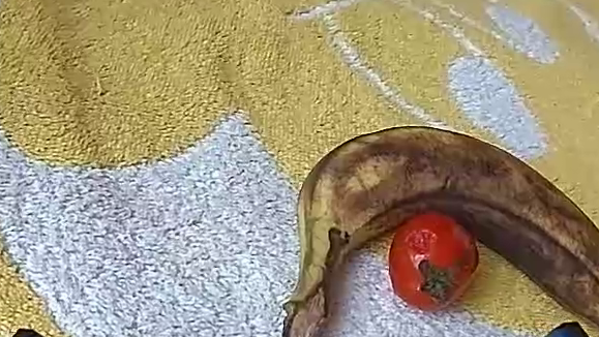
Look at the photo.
Query: To reach the small red tomato located at column 433, row 265 in this image, which way should the brown-spotted banana go vertically?
Result: down
Query: With fingers that open to 40 millimeters, is the small red tomato located at column 433, row 265 narrow enough for the gripper to close around it? Write 1 for yes and 0 for no.
Result: 1
